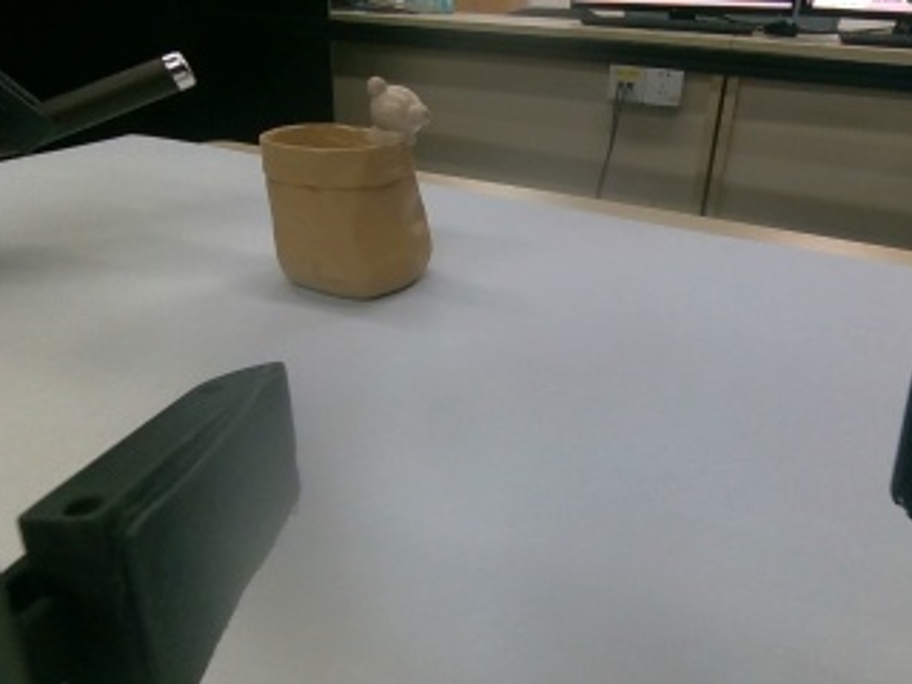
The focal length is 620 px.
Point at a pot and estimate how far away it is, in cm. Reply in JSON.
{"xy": [346, 206], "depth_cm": 30.2}
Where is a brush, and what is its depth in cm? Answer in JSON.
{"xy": [118, 89], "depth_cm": 33.6}
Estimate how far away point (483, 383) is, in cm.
26.4
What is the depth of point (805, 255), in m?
0.40
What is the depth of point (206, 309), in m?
0.31
